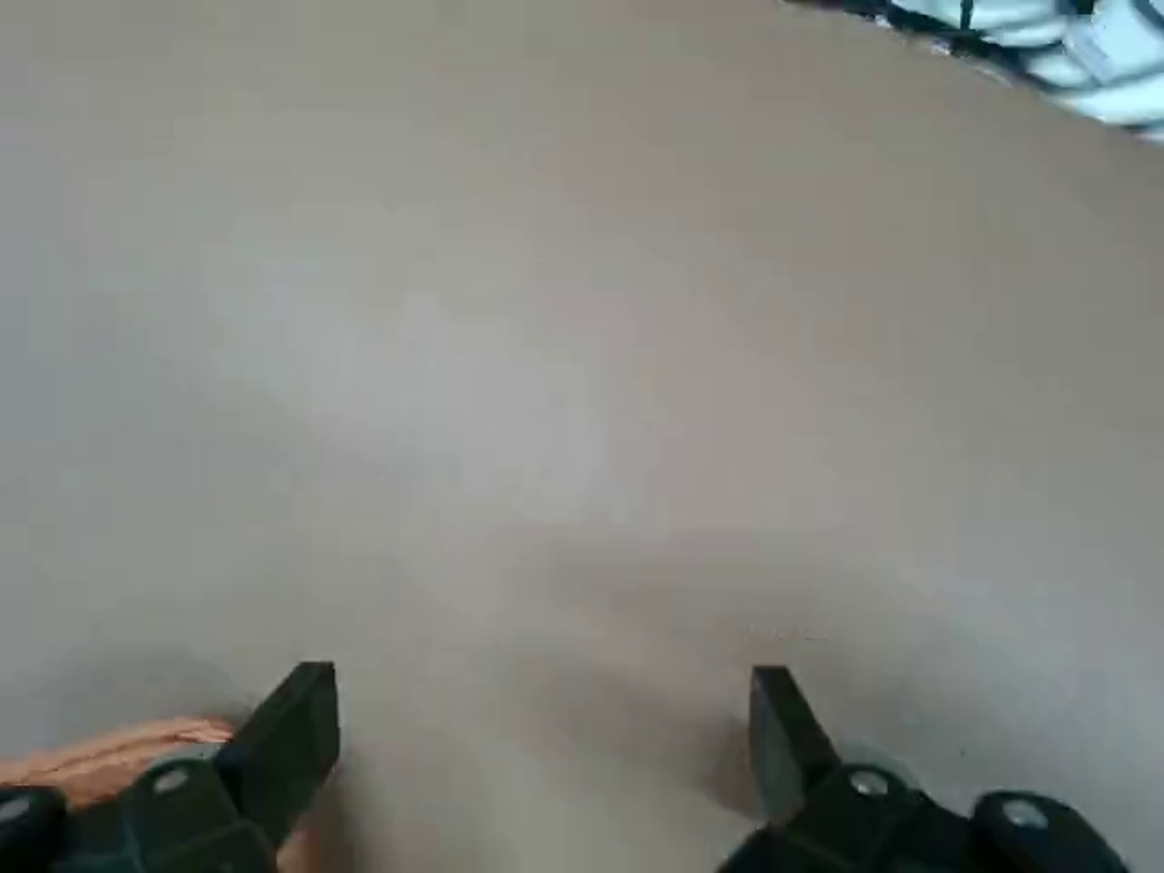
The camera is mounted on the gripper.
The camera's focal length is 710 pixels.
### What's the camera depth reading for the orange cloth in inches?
11.4

